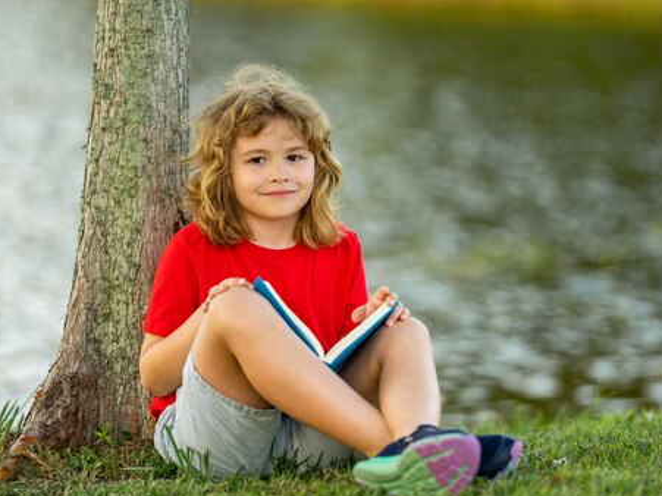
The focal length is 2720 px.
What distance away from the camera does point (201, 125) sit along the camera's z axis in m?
9.72

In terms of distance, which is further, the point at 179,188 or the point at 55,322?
the point at 55,322

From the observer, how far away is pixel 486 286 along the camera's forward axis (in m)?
25.2

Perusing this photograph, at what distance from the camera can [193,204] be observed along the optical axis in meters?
9.76

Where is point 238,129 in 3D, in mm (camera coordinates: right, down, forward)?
(-325, -415, 9542)

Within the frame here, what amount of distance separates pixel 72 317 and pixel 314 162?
141 centimetres

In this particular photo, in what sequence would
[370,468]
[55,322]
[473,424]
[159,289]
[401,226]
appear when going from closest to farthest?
[370,468] → [159,289] → [473,424] → [55,322] → [401,226]

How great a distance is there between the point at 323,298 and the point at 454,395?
9.79m

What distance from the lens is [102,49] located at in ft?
35.0

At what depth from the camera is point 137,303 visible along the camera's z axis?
34.6ft

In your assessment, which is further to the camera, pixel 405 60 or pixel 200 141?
pixel 405 60

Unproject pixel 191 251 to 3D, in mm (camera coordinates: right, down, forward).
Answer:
(-479, 13, 9341)

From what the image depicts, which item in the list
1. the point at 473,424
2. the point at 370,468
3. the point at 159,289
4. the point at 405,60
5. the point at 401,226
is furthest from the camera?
the point at 405,60

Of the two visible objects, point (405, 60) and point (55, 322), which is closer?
point (55, 322)

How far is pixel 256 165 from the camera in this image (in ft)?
31.3

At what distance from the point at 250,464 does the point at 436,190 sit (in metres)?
23.9

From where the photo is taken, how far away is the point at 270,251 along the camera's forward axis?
9596mm

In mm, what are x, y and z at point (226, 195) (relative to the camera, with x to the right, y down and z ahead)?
(-368, -184, 9597)

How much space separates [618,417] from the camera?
14152 mm

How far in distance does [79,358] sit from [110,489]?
5.75 ft

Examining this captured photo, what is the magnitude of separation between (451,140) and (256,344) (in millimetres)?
30904

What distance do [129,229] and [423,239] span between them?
58.2ft

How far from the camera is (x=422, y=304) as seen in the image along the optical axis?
23.7 m
